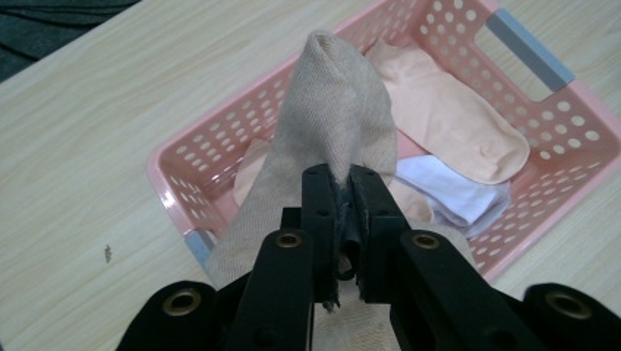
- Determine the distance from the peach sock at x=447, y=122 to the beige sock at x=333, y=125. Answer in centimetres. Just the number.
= 25.6
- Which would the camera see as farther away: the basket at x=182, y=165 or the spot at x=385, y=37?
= spot at x=385, y=37
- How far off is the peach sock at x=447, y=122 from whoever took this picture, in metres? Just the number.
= 0.313
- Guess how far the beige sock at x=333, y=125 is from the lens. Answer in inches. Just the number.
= 3.7
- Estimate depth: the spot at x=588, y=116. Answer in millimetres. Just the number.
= 240
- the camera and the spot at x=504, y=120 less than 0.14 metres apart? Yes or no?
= no
